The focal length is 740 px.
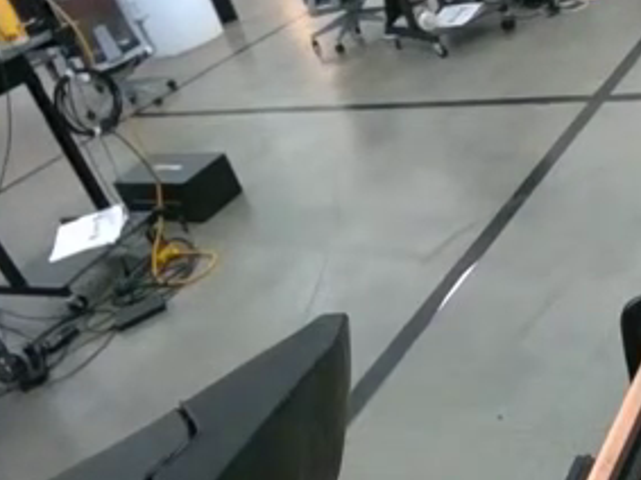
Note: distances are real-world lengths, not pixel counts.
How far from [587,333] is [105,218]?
87.79 inches

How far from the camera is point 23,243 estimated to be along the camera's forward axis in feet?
11.776

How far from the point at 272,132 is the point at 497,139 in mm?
1414

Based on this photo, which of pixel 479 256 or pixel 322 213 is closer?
pixel 479 256

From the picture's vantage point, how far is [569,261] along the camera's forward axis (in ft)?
7.078

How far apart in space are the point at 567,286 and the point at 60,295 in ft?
6.372

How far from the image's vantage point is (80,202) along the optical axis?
3.769 metres

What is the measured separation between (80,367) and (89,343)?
0.146 meters

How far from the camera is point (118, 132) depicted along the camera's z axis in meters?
4.953

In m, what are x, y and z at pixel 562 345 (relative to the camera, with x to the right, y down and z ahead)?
(0.641, 0.280, 1.877)

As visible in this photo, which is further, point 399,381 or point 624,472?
point 399,381

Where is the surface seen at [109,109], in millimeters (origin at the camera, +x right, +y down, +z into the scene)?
(-876, -557, 3298)

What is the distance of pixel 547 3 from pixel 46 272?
3093mm

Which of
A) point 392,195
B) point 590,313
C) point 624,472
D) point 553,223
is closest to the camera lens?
point 624,472

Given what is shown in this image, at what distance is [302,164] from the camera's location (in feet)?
11.589

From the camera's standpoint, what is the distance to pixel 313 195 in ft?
10.495

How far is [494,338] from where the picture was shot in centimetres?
201.0

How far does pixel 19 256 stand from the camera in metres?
3.453

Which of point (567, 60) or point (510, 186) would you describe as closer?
point (510, 186)

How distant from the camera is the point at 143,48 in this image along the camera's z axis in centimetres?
539.7

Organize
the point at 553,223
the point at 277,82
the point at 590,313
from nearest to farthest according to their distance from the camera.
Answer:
the point at 590,313 < the point at 553,223 < the point at 277,82

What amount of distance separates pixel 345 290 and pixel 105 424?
0.832m

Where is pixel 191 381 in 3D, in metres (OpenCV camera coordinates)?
(-0.388, 0.438, 2.394)
